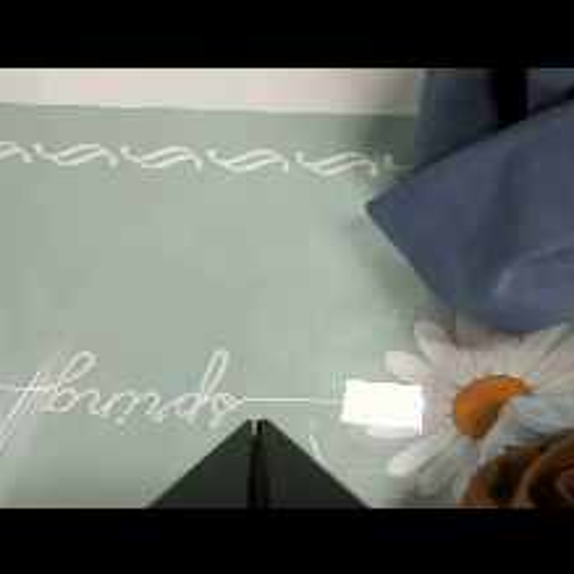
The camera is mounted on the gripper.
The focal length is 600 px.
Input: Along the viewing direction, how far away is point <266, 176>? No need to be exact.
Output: 27 centimeters
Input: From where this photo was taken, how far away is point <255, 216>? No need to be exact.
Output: 28 centimeters
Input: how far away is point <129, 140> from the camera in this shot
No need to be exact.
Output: 26 centimeters
